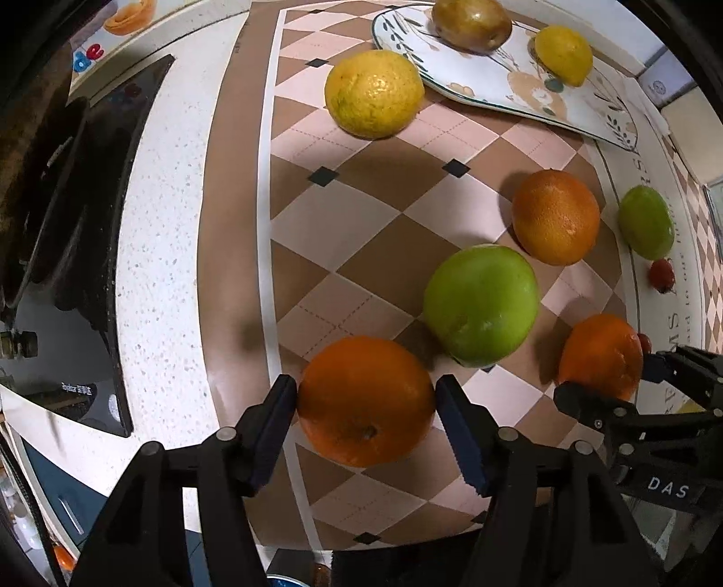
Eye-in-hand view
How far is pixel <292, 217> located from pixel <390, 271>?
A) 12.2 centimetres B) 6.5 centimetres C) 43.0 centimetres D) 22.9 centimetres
B
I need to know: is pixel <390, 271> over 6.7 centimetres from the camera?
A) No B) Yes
B
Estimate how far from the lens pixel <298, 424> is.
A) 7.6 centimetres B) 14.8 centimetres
B
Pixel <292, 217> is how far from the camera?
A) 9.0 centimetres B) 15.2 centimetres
B
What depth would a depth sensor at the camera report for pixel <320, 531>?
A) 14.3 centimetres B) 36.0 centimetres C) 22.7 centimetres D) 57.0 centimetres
A
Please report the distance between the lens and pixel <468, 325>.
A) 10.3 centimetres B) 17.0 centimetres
A
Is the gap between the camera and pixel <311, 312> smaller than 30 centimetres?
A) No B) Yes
B
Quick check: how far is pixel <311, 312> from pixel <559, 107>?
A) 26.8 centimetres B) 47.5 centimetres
A
